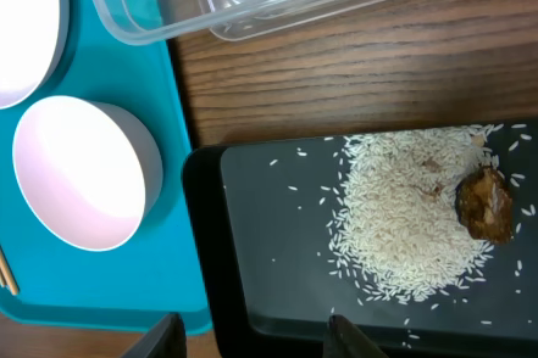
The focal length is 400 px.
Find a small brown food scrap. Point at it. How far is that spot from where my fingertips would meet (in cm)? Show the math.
Where the fingertips would meet: pixel (252, 336), depth ≈ 9.5 cm
Small brown food scrap: pixel (484, 202), depth ≈ 22.7 cm
Forward = object depth − fingertip depth = 22.7 − 9.5 = 13.2 cm
Right of the fingertips ≈ 13.4 cm
Down from the fingertips ≈ -2.8 cm
Distance = √(forward² + right² + down²) = √(13.2² + 13.4² + (-2.8)²) = 19.0 cm
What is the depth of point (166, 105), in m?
0.302
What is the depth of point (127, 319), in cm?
38.1
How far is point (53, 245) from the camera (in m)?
0.396
